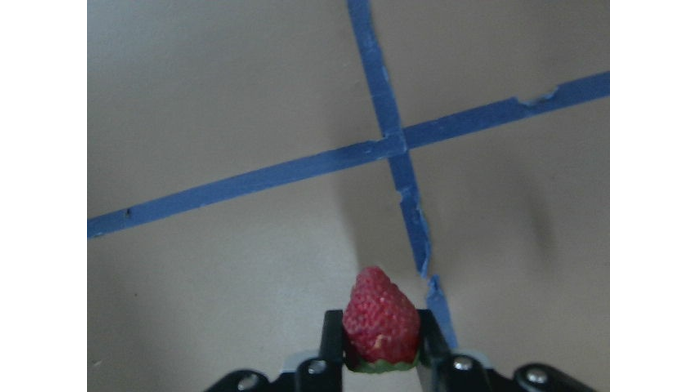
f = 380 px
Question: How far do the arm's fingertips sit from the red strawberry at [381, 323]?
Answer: 27 mm

